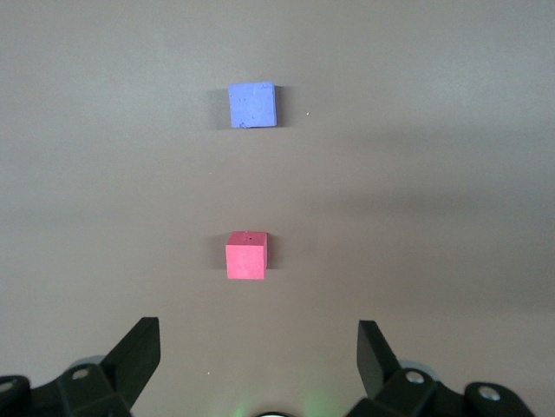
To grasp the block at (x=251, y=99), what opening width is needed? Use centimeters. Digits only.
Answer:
6.3
